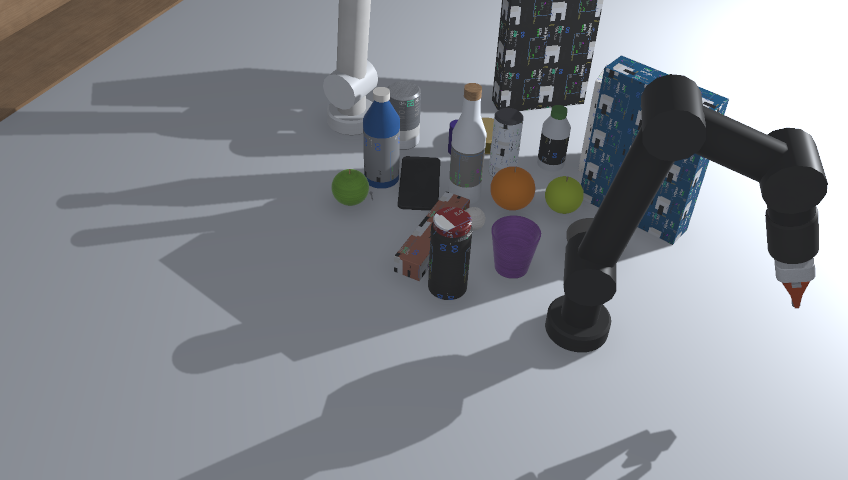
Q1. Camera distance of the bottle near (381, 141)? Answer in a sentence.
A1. Its depth is about 1.51 m.

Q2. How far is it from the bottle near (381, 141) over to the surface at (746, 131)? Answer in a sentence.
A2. That's roughly 0.67 m.

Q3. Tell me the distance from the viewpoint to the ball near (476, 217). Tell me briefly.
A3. Estimated at 1.47 m.

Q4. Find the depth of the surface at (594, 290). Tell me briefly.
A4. Somewhere near 1.21 m.

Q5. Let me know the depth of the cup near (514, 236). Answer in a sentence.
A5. I'd estimate 1.43 m.

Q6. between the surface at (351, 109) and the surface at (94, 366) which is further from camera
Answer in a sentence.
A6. That's the surface at (351, 109).

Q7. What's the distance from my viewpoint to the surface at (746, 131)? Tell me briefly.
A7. 1.04 m, roughly.

